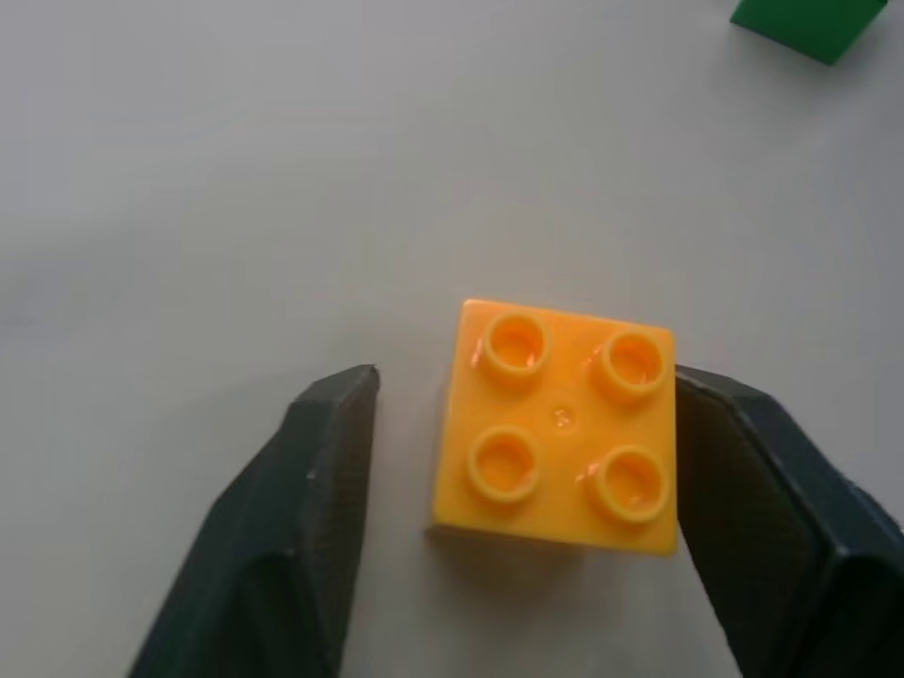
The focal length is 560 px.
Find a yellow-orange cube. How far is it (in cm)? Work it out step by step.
Position in the image: (557, 452)
Edges: (446, 411), (674, 442)
Apparent span = √((674 - 446)² + (442 - 411)²) = 230 px
Physical span ≈ 3.3 cm
Depth = focal length × physical span / apparent span = 560 × 3.3 / 230 = 8.0 cm
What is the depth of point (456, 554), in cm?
9.4
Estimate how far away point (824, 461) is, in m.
0.067
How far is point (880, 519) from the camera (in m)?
0.060
